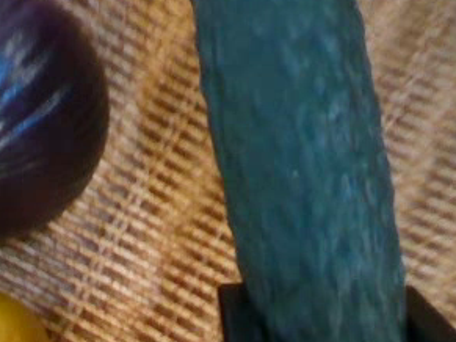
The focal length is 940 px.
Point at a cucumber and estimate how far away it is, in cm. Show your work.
Position in the image: (285, 71)
Opposite edges: (217, 155), (379, 127)
Apparent size = √((379 − 217)² + (155 − 127)²) = 164 px
True size ≈ 2.8 cm
Distance = focal length × true size / apparent size = 940 × 2.8 / 164 = 16.0 cm
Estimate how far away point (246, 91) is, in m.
0.158
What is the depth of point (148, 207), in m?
0.308
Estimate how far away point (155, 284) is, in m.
0.301
